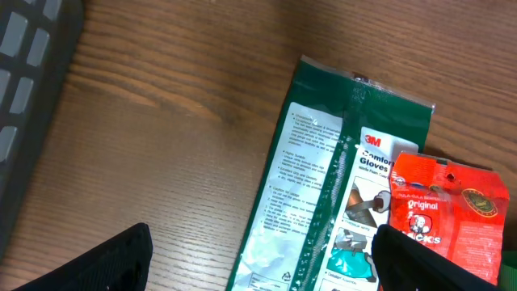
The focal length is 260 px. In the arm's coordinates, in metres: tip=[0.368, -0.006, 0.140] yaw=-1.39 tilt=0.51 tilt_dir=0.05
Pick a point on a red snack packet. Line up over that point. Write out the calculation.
Red snack packet: pixel (449, 195)
Spot straight below the gripper: (244, 190)
Offset right in the picture ~ 0.178 m
Offset up in the picture ~ -0.001 m
Picture right, in the arm's axes = (cos(yaw), sin(yaw)) = (cos(-1.39), sin(-1.39)) = (0.180, -0.984)
Picture up, in the arm's axes = (-sin(yaw), cos(yaw)) = (0.984, 0.180)
Move = offset right * picture right + offset up * picture up = 0.178 * (0.180, -0.984) + (-0.001) * (0.984, 0.180) = (0.031, -0.175) m
New position = tip + move = (0.368, -0.006) + (0.031, -0.175) = (0.399, -0.181) m
Length of the move = sqrt(0.031**2 + (-0.175)**2) = 0.178 m
Already lined up (within 0.02 m)? 0.178 >= 0.02, so no
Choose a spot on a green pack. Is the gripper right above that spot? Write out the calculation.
Green pack: pixel (350, 124)
Spot straight below the gripper: (244, 190)
Offset right in the picture ~ 0.098 m
Offset up in the picture ~ 0.062 m
Picture right, in the arm's axes = (cos(yaw), sin(yaw)) = (cos(-1.39), sin(-1.39)) = (0.180, -0.984)
Picture up, in the arm's axes = (-sin(yaw), cos(yaw)) = (0.984, 0.180)
Move = offset right * picture right + offset up * picture up = 0.098 * (0.180, -0.984) + 0.062 * (0.984, 0.180) = (0.079, -0.085) m
New position = tip + move = (0.368, -0.006) + (0.079, -0.085) = (0.447, -0.091) m
Length of the move = sqrt(0.079**2 + (-0.085)**2) = 0.116 m
Lined up (within 0.02 m)? 0.116 >= 0.02, so no
